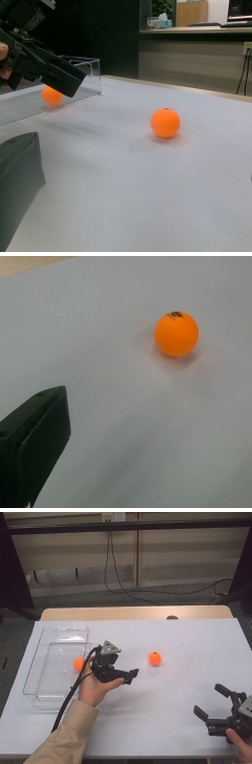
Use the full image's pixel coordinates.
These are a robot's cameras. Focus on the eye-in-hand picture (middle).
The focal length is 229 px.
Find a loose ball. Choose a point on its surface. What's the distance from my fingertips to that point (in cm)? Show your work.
Where the fingertips would meet: at (163, 397), depth ≈ 11.4 cm
Loose ball: at (176, 334), depth ≈ 19.2 cm
Forward = object depth − fingertip depth = 19.2 − 11.4 = 7.8 cm
Right of the fingertips ≈ 1.8 cm
Down from the fingertips ≈ -4.8 cm
Distance = √(forward² + right² + down²) = √(7.8² + 1.8² + (-4.8)²) = 9.3 cm
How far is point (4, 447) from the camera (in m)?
0.061
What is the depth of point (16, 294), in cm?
25.0
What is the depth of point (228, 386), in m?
0.205
